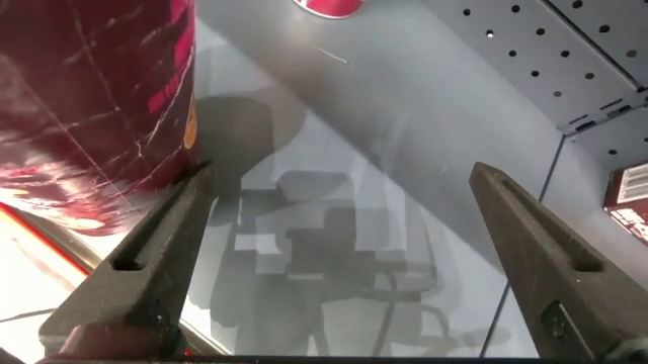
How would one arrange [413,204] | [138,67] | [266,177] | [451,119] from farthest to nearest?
[451,119] → [413,204] → [266,177] → [138,67]

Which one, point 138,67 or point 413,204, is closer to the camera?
point 138,67

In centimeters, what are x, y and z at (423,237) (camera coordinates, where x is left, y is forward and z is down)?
(-6.9, 22.8, 3.9)

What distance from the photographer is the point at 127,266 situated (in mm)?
77

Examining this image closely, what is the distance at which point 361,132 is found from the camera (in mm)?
240

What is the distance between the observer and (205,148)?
0.633ft

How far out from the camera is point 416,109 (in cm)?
27.0

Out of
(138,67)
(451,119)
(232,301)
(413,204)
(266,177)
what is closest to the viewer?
(138,67)

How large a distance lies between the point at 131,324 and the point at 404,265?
0.581 ft

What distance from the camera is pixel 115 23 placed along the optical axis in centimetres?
5.3

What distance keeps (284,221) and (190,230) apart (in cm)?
9.7

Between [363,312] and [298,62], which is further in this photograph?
[298,62]

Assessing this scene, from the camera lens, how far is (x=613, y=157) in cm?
28.0

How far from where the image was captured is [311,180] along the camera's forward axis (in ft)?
0.69

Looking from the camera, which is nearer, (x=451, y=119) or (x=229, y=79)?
(x=229, y=79)

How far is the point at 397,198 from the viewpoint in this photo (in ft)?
0.76

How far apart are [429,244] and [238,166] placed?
13.8cm

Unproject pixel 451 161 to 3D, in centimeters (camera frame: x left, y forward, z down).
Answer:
(-10.2, 26.4, -1.6)

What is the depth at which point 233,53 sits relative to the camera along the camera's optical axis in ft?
0.73

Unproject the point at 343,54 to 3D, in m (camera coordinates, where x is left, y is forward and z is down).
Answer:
(-0.016, 0.260, -0.100)

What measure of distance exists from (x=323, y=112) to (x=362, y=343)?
15.0 centimetres

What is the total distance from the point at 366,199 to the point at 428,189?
55 millimetres

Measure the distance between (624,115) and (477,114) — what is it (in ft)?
0.34
